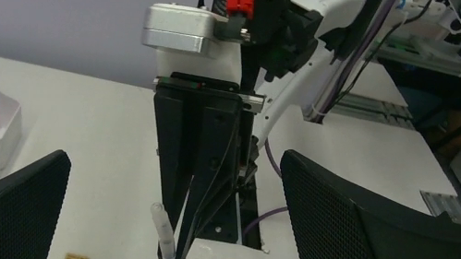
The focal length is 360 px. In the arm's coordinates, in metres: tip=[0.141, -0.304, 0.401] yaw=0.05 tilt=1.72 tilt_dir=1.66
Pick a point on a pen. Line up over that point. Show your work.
Pen: pixel (158, 213)
Going straight down, the gripper lands: below the image
Gap right in the image: about 0.008 m
Gap up in the image: about 0.048 m
Image right, in the arm's axes = (cos(yaw), sin(yaw)) = (cos(0.05), sin(0.05)) = (0.999, 0.050)
Image up, in the arm's axes = (-sin(yaw), cos(yaw)) = (-0.050, 0.999)
Move = gap right * image right + gap up * image up = 0.008 * (0.999, 0.050) + 0.048 * (-0.050, 0.999) = (0.006, 0.048) m
Goal = tip + move = (0.141, -0.304) + (0.006, 0.048) = (0.147, -0.256) m
Distance to move = sqrt(0.006^2 + 0.048^2) = 0.048 m
Lined up before the move (within 0.02 m)? 0.048 >= 0.02, so no
